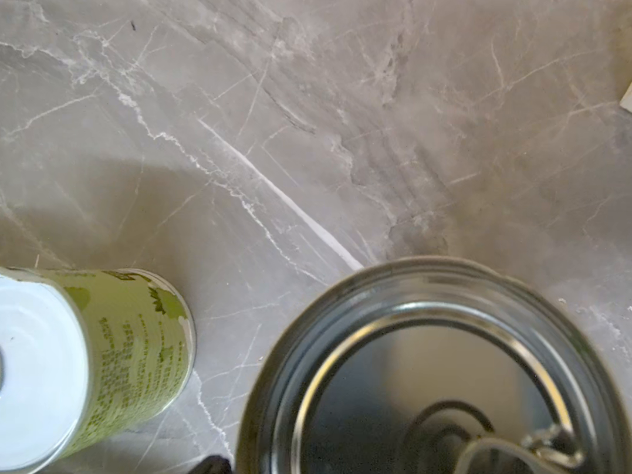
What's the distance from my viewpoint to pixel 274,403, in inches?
Depth: 3.7 inches.
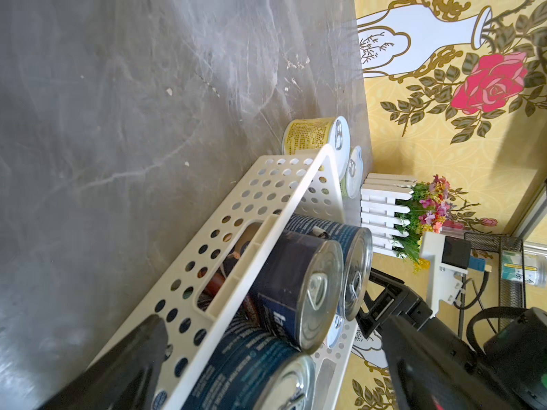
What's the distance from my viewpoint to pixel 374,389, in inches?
Depth: 29.4 inches.
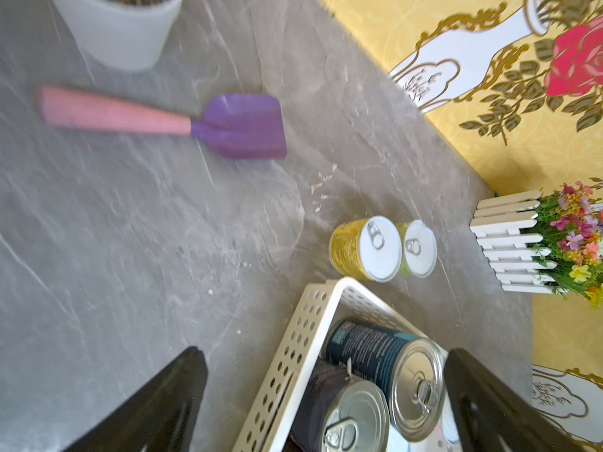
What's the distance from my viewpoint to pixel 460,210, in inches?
Depth: 20.9 inches.
